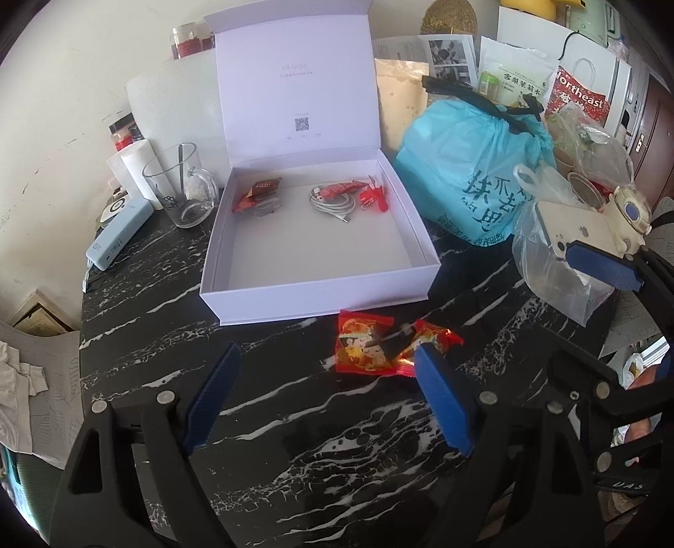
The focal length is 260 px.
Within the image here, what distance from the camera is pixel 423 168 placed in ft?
0.953

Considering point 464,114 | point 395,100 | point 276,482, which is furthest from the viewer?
point 395,100

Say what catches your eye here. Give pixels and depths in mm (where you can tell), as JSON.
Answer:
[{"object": "clear bag", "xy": [556, 270]}, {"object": "blue plastic bag", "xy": [468, 169], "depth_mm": 221}, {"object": "coiled white cable", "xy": [333, 205]}, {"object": "open white box", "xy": [320, 291], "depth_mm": 227}, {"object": "light blue power bank", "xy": [120, 238], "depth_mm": 332}, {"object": "black marble table", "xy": [261, 426], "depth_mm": 197}]

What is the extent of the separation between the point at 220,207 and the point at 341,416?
263 millimetres

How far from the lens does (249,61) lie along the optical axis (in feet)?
0.860

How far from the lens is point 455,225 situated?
294 millimetres

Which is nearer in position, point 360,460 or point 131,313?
point 360,460

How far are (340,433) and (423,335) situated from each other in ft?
0.366

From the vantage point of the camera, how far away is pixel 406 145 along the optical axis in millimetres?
298

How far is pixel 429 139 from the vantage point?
9.59 inches

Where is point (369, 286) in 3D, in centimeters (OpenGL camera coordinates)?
(3.7, -1.4, -23.1)

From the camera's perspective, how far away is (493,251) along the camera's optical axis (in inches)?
11.79

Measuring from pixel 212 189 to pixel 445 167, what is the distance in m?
0.283

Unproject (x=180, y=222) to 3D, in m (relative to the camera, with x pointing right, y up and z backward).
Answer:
(-0.224, 0.073, -0.341)

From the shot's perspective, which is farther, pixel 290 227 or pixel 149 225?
pixel 149 225

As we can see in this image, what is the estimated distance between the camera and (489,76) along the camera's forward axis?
0.334 meters

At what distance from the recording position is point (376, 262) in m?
0.296

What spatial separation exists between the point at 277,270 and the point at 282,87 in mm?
254
